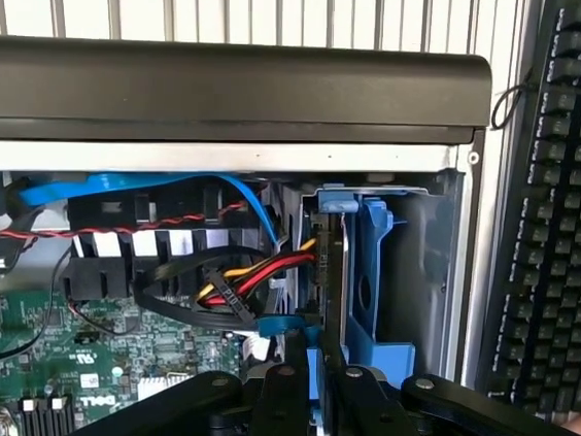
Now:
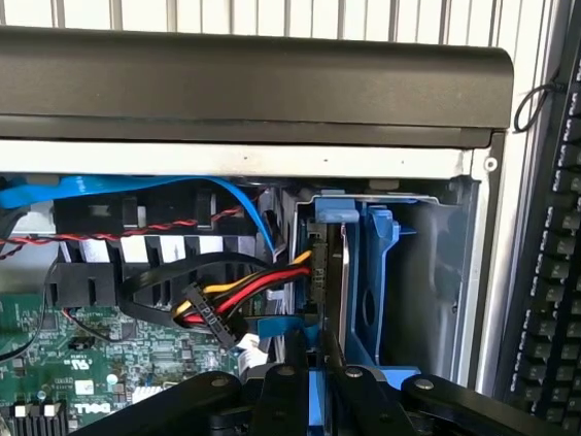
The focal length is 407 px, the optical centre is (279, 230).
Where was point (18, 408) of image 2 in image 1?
[26, 402]
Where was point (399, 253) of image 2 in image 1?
[391, 240]
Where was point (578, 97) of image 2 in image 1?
[549, 96]
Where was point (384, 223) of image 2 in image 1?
[379, 213]
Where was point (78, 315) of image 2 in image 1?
[83, 311]
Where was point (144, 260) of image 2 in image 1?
[153, 253]
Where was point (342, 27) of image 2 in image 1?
[331, 31]
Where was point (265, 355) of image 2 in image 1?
[267, 342]
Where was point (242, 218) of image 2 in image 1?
[246, 211]
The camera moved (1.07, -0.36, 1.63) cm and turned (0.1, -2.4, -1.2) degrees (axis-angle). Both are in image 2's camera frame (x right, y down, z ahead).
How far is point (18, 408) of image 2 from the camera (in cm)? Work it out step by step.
Same point in image 1: (26, 402)
Lens distortion: small
With the camera's turn undone = (26, 402) rotated by (-0.1, 2.4, 1.2) degrees = (45, 394)
Disparity in x = 45 - 18 = 27 px
Pixels from centre = 45 - 279 = -234 px
Depth = (focal length · move right - pixels from centre · move ahead) / disparity = (407 · 1.07 - (-234) · 1.63) / 27 = (435.49 - (-381.42)) / 27 = 816.91 / 27 = 30.3 cm
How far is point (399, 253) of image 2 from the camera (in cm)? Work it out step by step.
Same point in image 1: (391, 240)
Lens distortion: small
With the camera's turn undone = (391, 240) rotated by (-0.1, 2.4, 1.2) degrees = (409, 243)
Disparity in x = 409 - 399 = 10 px
Pixels from centre = 409 - 279 = 130 px
Depth = (focal length · move right - pixels from centre · move ahead) / disparity = (407 · 1.07 - 130 · 1.63) / 10 = (435.49 - 211.9) / 10 = 223.59 / 10 = 22.4 cm
